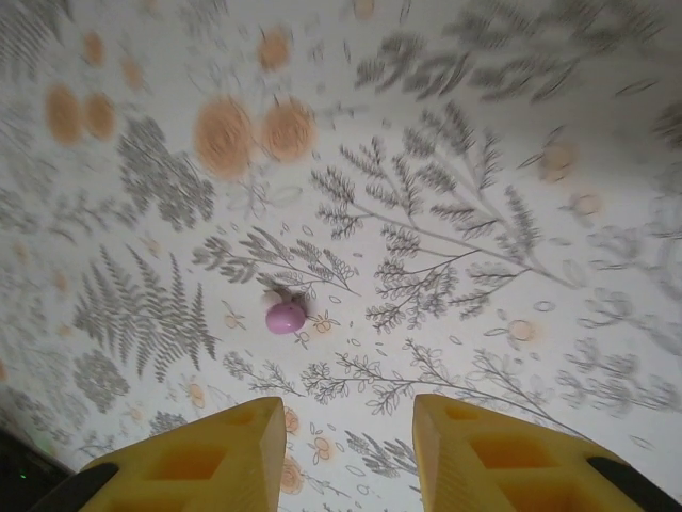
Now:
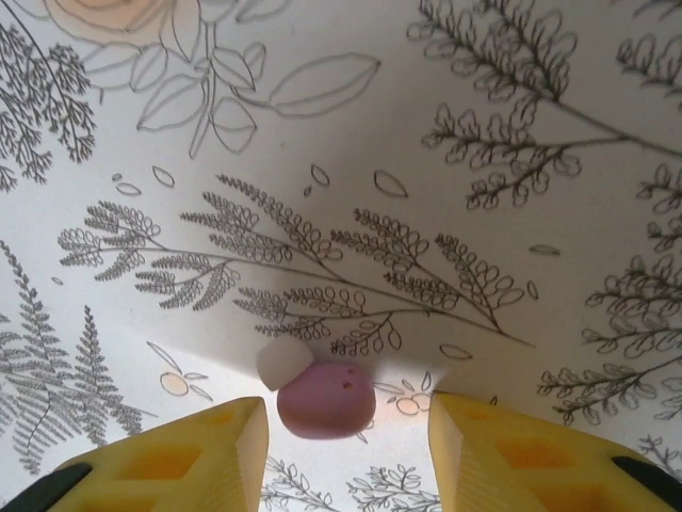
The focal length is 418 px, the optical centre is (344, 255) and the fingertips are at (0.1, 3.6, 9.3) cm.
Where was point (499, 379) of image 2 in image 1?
[351, 312]
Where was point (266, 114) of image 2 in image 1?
[269, 205]
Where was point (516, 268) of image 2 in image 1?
[350, 262]
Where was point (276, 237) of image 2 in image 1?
[271, 250]
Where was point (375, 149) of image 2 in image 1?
[302, 217]
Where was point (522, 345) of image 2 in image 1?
[357, 295]
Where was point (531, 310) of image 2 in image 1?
[357, 280]
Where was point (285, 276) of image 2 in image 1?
[274, 267]
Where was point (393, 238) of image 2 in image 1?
[310, 250]
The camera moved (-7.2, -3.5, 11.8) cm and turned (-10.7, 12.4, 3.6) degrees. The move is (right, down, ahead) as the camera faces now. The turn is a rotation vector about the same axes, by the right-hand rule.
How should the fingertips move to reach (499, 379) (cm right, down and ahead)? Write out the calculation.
In image 1: (351, 312)
Lens distortion: small
Without the rotation = (351, 312) rotated by (10.7, -12.4, -3.6) degrees = (261, 236)
Disparity in x = 261 - 499 = -238 px
Pixels from centre = 261 - 344 = -83 px
Depth = (focal length × move right - pixels from centre × move ahead) / disparity = (418 × (-7.2) - (-83) × 11.8) / (-238) = (-3009.6 - (-979.4)) / (-238) = -2030.2 / (-238) = 8.5 cm
Right of the camera = (x - centre x) × depth / focal length = (499 - 344) × 8.5 / 418 = 3.2 cm
Down from the camera = (y - centre y) × depth / focal length = (379 - 255) × 8.5 / 418 = 2.5 cm
Offset = (right, down, depth) - fingertips = (3.2, 2.5, 8.5) - (0.1, 3.6, 9.3) = (3.1, -1.1, -0.8) cm
Would the fingertips close on that exact spot? maybe
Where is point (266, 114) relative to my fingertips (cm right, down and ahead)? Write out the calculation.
In image 1: (269, 205)
Lens distortion: small
Without the rotation = (269, 205) rotated by (10.7, -12.4, -3.6) degrees = (159, 125)
Disparity in x = 159 - 266 = -107 px
Pixels from centre = 159 - 344 = -185 px
Depth = (focal length × move right - pixels from centre × move ahead) / disparity = (418 × (-7.2) - (-185) × 11.8) / (-107) = (-3009.6 - (-2183)) / (-107) = -826.6 / (-107) = 7.7 cm
Right of the camera = (x - centre x) × depth / focal length = (266 - 344) × 7.7 / 418 = -1.4 cm
Down from the camera = (y - centre y) × depth / focal length = (114 - 255) × 7.7 / 418 = -2.6 cm
Offset = (right, down, depth) - fingertips = (-1.4, -2.6, 7.7) - (0.1, 3.6, 9.3) = (-1.5, -6.2, -1.6) cm
Would the fingertips close on that exact spot? no
